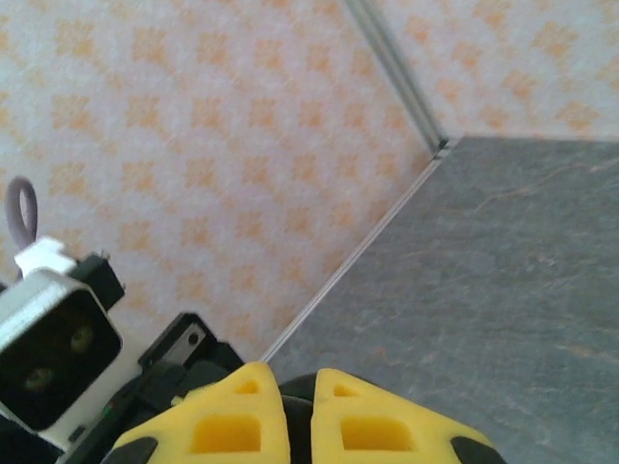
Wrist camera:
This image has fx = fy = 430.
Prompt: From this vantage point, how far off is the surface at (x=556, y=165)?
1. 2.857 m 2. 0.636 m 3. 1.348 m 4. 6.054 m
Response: 2

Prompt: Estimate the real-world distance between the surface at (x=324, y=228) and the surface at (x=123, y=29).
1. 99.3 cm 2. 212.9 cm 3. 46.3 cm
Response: 3

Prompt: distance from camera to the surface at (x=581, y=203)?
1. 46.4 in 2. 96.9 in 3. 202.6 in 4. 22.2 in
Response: 4

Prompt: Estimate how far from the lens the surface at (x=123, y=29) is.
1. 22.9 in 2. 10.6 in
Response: 1

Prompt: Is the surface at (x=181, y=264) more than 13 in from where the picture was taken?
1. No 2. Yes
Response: 2

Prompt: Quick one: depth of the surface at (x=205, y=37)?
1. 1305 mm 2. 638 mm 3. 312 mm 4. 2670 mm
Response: 2

